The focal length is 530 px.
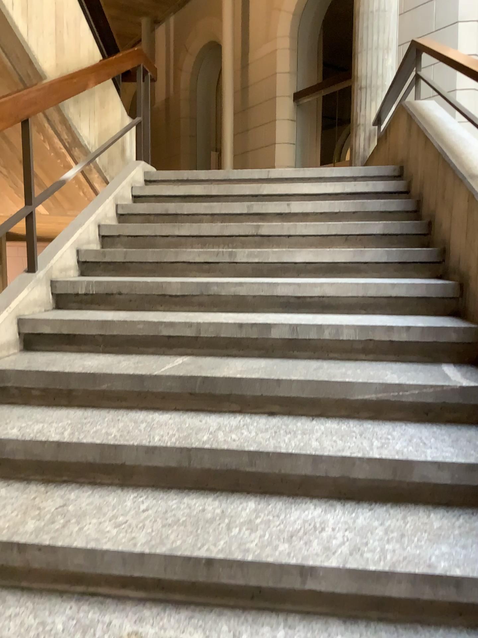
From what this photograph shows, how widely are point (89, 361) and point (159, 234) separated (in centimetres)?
141

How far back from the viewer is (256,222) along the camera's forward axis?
3.41m

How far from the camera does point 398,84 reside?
4.33 m

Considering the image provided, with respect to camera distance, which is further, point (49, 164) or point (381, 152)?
point (381, 152)

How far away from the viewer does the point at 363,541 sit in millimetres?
1360

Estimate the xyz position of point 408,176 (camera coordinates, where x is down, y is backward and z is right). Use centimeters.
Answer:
(-93, -364, 117)

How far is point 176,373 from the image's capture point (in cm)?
197

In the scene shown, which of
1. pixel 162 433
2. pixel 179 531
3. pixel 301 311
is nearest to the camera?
pixel 179 531

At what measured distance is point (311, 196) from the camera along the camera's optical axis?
3.66 metres

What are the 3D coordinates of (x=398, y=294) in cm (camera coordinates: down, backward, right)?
(-8, -242, 73)

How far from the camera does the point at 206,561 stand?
4.27 feet

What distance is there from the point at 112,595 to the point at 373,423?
96 cm

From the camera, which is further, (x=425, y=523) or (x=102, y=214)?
(x=102, y=214)

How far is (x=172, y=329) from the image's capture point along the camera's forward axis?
231cm

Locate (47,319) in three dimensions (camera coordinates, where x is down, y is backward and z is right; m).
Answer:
(0.03, -2.37, -0.85)

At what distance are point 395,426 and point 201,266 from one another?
59.9 inches

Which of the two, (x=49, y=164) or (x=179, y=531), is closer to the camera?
(x=179, y=531)

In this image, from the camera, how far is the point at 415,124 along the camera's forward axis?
339 centimetres

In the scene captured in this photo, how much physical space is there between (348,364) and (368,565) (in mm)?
914

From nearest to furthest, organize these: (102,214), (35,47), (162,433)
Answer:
(162,433)
(35,47)
(102,214)

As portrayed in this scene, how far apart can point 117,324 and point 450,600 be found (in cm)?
164

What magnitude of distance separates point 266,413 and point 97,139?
258cm

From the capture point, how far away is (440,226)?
2.80 meters
